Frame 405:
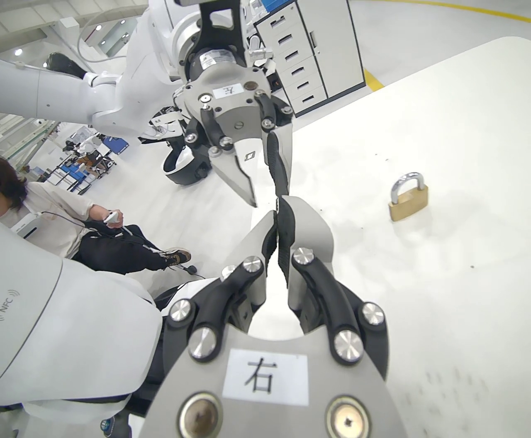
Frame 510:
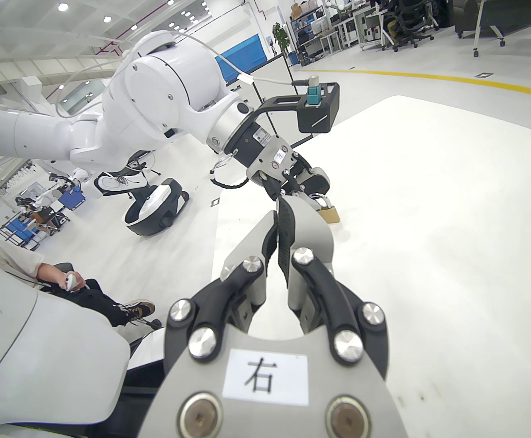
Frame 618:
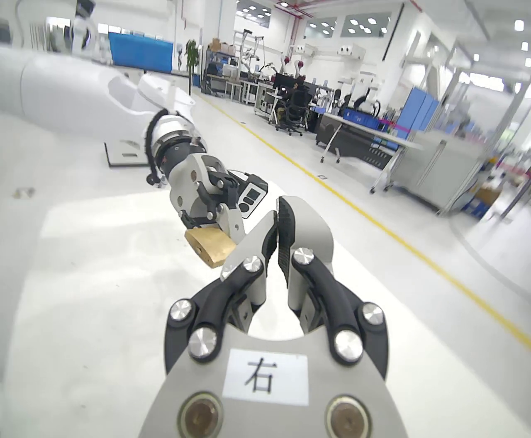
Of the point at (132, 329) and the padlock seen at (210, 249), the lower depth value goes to the padlock seen at (210, 249).
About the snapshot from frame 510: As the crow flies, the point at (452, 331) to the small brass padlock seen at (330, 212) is 20 cm.
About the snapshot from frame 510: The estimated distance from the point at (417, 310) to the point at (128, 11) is 713 cm.
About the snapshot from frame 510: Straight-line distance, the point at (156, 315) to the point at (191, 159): 311 cm.
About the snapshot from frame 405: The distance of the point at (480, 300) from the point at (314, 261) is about 19 cm.
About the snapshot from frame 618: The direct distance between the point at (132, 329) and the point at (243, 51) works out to 730 cm.
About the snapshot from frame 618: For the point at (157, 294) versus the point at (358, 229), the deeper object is the point at (358, 229).
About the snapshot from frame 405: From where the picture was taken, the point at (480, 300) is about 16 cm away.
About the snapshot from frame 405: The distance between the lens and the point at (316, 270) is 8 cm.
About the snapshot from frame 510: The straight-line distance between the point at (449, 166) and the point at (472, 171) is 3 cm.
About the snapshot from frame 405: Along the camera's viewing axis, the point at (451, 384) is 14 cm out.
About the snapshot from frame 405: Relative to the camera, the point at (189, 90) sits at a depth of 16 cm.
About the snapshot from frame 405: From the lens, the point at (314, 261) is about 8 cm away.
